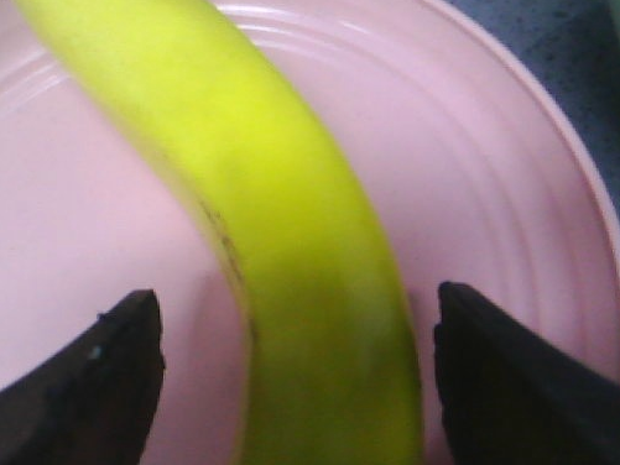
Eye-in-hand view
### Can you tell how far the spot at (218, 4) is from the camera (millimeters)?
around 187 mm

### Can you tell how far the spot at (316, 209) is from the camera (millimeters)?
around 119 mm

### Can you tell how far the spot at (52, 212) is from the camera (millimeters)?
around 164 mm

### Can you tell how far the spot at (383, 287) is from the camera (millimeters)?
around 121 mm

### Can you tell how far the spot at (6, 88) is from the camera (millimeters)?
around 173 mm

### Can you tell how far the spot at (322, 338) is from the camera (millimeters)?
around 114 mm

